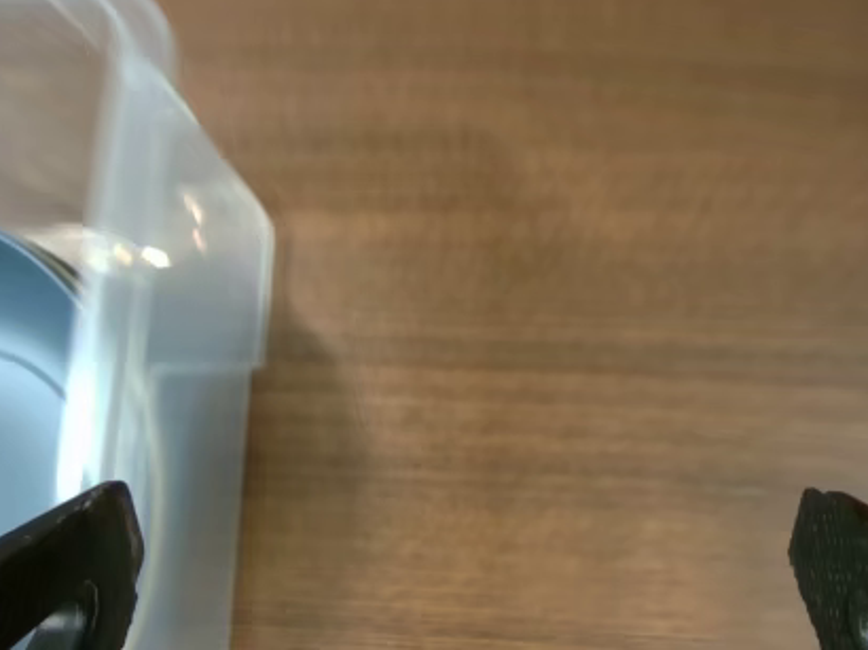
forward reach from the gripper tips to the container at pixel (x=3, y=117): 5.7 inches
sideways and up-down TCP shift to the container at pixel (x=3, y=117): Left 6.1 inches; up 0.9 inches
